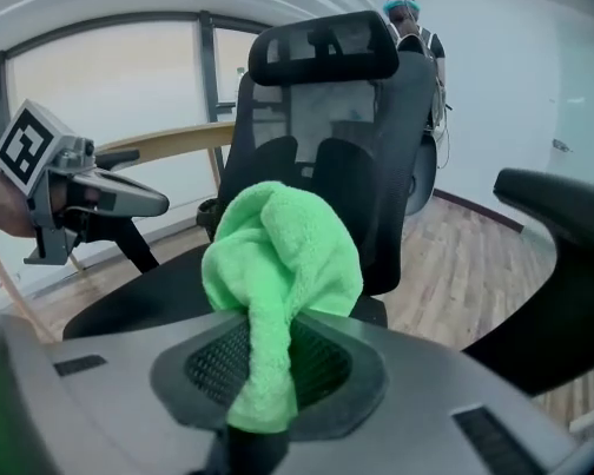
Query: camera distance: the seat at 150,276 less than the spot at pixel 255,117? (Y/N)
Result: Y
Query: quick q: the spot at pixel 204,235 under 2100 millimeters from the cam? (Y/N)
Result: Y
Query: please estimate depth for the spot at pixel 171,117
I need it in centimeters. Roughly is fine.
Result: Approx. 93 centimeters
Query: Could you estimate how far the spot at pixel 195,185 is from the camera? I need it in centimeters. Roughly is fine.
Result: Approx. 133 centimeters
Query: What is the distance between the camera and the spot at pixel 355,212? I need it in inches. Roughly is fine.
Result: Approx. 13 inches
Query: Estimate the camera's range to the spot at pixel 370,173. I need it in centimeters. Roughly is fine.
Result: Approx. 32 centimeters
